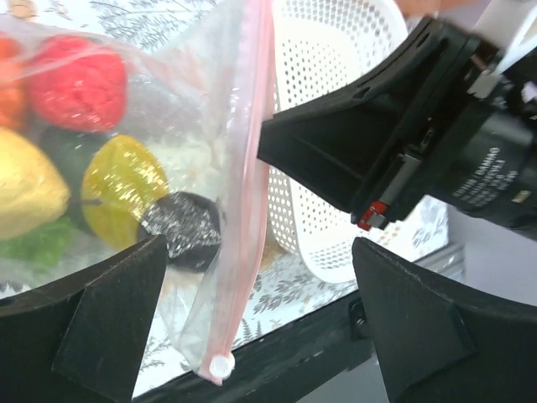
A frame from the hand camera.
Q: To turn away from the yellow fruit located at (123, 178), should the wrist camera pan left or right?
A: right
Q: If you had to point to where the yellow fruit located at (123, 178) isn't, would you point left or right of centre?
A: right
